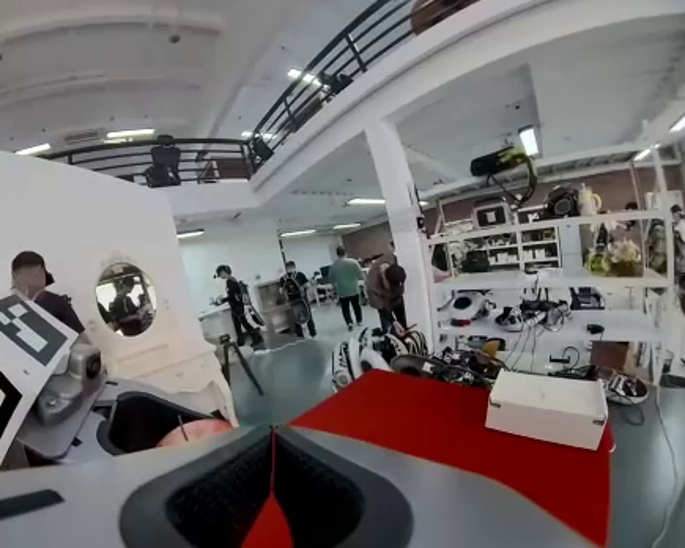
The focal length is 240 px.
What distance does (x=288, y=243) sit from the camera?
536.4 centimetres

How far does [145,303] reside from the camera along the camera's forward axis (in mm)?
1383

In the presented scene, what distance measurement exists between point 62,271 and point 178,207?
2.302 m

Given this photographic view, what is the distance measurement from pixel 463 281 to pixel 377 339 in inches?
38.39

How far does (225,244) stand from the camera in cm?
453.4

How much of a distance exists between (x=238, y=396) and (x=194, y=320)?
3.355 ft

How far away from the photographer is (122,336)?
3.928 feet

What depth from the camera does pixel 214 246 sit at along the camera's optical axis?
4362mm

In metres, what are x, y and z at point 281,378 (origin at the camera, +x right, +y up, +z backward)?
(-0.658, -1.177, -2.439)

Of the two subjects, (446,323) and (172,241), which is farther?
(446,323)

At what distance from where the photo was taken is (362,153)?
3.050 meters

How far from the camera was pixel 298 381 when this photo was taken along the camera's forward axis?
234.5cm

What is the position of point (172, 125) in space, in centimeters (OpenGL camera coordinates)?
(-423.3, 428.1, -498.1)

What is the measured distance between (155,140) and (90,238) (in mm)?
2837

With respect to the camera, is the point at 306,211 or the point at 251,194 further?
the point at 306,211

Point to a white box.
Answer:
(545, 408)

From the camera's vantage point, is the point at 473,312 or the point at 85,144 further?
the point at 85,144

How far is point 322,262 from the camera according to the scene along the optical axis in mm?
5844

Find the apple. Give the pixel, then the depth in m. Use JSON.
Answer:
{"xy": [197, 430], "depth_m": 0.134}
